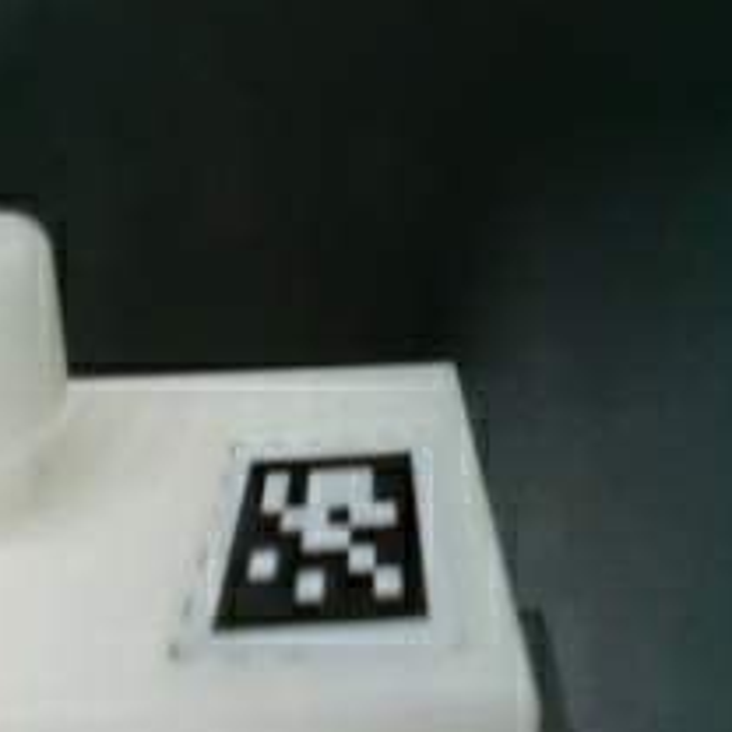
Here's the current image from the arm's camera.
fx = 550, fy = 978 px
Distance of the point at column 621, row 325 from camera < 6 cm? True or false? False.
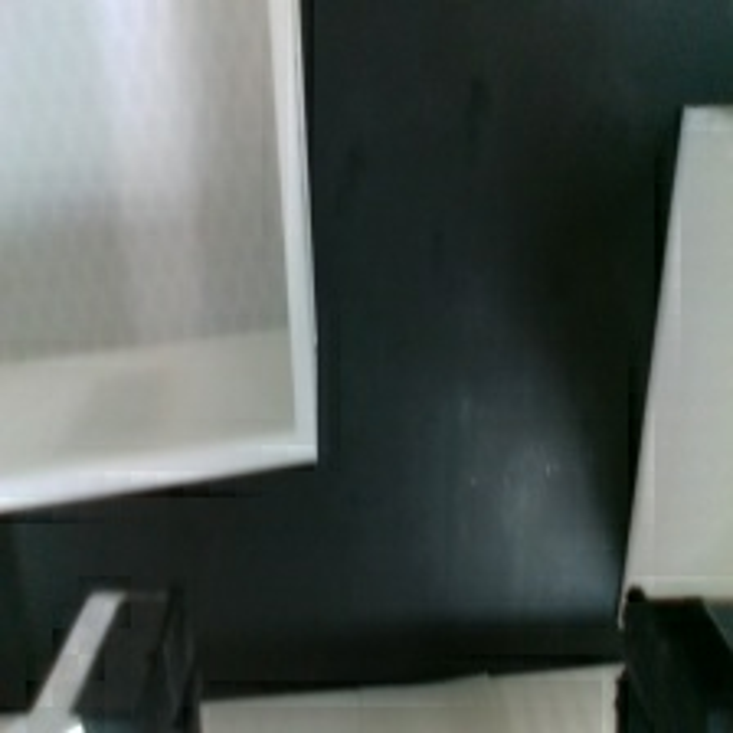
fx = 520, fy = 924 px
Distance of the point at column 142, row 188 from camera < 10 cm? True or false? False.
